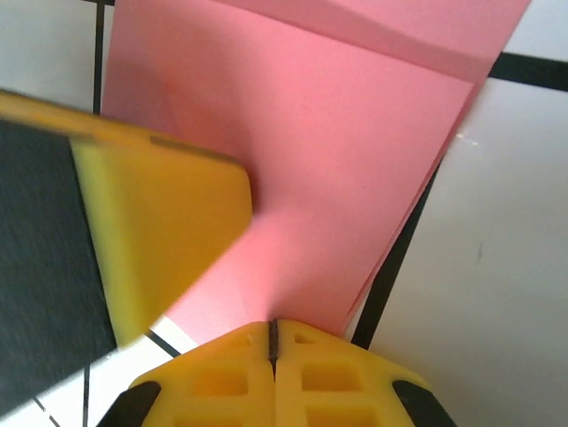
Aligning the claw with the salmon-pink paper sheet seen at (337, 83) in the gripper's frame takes 1.2 cm to the right and 6.1 cm up.
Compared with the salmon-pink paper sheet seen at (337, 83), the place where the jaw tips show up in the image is lower.
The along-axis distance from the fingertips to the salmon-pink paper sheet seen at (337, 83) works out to 0.8 cm.
